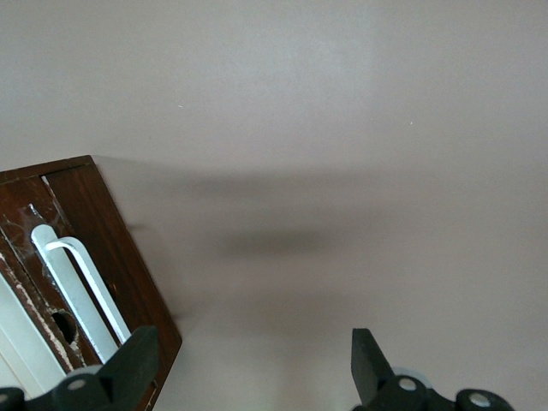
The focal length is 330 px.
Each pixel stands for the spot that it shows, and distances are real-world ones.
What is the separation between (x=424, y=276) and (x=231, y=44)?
0.462 metres

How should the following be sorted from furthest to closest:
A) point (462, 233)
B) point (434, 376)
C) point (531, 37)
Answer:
1. point (434, 376)
2. point (462, 233)
3. point (531, 37)

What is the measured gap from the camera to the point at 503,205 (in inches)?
19.86

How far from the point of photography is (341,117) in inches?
18.65

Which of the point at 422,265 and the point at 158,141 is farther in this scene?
the point at 422,265

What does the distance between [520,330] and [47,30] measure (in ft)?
2.845

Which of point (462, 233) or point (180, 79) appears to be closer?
point (180, 79)

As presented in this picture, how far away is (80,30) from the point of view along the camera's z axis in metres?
0.450

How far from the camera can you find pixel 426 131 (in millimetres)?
475

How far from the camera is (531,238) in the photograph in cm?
51.9

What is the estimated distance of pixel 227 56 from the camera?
45.4 cm

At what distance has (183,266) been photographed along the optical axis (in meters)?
0.550

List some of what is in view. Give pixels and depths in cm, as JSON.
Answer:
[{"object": "long white bar handle", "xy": [80, 287], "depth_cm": 38.8}]

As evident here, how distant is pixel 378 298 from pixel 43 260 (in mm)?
479

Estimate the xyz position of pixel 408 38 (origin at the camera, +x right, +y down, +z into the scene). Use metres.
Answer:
(0.175, -0.229, 0.441)

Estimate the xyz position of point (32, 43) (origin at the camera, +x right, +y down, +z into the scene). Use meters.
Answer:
(-0.338, -0.231, 0.457)

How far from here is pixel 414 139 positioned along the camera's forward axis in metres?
0.480

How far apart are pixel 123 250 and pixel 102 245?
0.148ft
